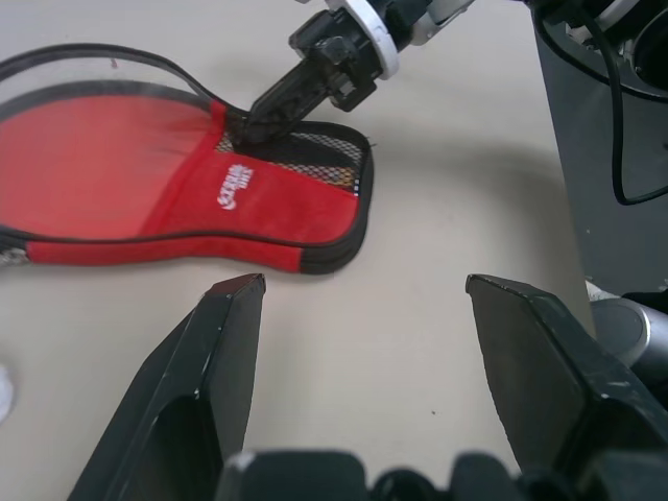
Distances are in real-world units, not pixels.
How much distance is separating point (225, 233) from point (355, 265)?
0.078 metres

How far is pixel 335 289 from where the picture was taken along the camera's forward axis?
237mm

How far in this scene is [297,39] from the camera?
232mm

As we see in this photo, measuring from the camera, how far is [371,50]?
231 mm

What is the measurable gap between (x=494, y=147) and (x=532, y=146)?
0.038 m

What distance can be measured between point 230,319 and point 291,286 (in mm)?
161

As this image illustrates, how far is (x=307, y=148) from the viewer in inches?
10.91

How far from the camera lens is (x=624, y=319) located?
0.333 m

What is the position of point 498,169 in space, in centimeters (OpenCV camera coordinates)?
(12.8, -6.8, 31.6)

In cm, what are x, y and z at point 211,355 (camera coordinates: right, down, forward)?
(-1.9, 1.6, 6.4)

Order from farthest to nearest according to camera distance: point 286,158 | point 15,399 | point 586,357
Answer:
point 286,158 > point 15,399 > point 586,357

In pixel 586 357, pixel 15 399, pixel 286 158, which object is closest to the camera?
pixel 586 357

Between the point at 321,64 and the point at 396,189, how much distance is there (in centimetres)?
9.7

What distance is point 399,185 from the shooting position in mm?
289

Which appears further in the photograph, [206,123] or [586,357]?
[206,123]

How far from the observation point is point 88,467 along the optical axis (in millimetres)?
54

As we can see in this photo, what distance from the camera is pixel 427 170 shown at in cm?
30.2

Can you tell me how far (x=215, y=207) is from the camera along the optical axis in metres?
0.238

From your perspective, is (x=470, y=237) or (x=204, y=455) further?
(x=470, y=237)

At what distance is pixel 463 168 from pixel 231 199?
177mm

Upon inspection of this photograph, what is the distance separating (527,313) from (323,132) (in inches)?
9.44

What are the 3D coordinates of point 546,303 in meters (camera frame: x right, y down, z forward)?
(0.039, 0.009, 0.075)

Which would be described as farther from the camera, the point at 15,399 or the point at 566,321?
the point at 15,399
